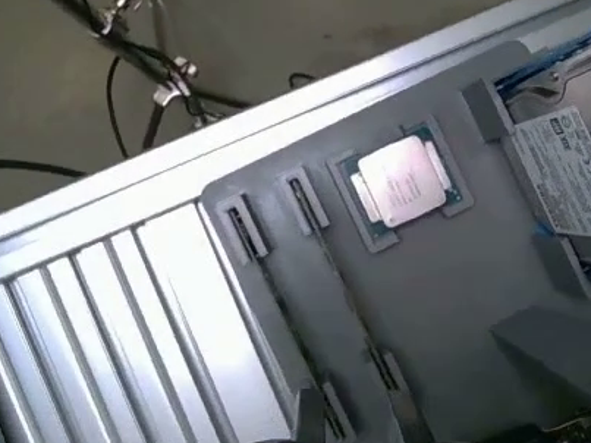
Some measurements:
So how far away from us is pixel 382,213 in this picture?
31.5 cm
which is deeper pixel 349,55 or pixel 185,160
pixel 349,55
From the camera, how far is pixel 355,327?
32.9 cm
